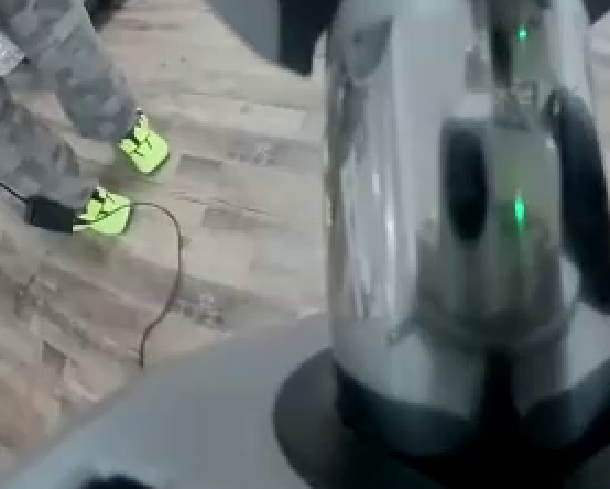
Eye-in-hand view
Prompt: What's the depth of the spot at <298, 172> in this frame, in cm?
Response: That's 87.9 cm.

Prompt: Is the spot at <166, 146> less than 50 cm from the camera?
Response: no

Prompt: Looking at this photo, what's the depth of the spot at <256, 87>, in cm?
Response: I'd estimate 101.4 cm.

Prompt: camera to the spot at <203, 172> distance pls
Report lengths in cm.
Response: The spot at <203, 172> sits about 94.8 cm away.

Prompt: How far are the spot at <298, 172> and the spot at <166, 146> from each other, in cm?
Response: Just about 41.8 cm.

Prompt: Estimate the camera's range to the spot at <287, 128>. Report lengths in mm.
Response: The camera is 934 mm from the spot at <287, 128>.

